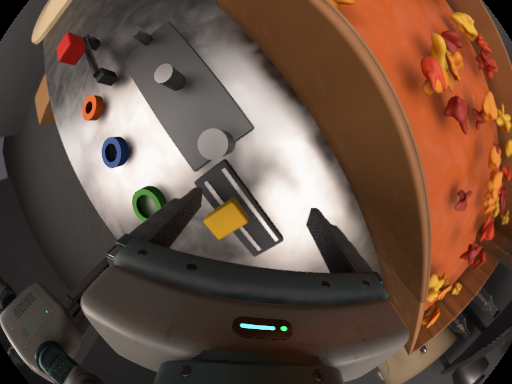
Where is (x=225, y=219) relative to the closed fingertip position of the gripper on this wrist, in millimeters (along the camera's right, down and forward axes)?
(-38, 16, 14)

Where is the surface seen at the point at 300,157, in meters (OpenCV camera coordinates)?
(0.067, -0.052, 0.260)

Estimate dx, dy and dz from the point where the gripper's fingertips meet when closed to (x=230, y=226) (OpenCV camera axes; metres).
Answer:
(-0.032, 0.026, 0.016)

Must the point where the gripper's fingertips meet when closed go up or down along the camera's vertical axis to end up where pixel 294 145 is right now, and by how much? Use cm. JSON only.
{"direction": "up", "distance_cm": 8.7}

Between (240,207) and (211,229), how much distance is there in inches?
1.90

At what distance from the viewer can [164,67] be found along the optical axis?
0.548 ft

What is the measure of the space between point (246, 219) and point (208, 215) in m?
0.051

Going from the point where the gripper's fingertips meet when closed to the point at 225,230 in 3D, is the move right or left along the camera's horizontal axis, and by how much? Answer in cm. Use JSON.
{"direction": "left", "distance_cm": 3.9}

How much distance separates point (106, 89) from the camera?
0.222 meters

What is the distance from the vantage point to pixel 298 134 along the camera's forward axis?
25.1 centimetres

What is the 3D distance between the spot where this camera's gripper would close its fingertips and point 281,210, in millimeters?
89

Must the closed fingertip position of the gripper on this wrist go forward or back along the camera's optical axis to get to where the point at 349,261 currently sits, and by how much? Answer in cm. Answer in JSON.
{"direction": "back", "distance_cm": 10.1}

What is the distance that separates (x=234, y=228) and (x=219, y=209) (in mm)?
31

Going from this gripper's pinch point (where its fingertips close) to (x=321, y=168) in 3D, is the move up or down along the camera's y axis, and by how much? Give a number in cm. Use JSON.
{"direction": "up", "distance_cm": 5.5}

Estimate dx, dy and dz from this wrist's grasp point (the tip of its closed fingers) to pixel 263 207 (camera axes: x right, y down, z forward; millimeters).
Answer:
(12, 7, 77)

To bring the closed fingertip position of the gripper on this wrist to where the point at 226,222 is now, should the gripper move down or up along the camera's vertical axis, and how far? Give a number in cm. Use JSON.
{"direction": "down", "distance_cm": 2.1}

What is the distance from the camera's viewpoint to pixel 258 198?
11.03 inches

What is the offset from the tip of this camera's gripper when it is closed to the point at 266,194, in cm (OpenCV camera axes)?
(1.6, -1.4, 7.0)

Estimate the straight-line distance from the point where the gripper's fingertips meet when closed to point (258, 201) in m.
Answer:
0.074

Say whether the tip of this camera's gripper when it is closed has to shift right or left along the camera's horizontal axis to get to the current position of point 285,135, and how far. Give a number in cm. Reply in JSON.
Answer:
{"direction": "right", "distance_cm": 4.3}
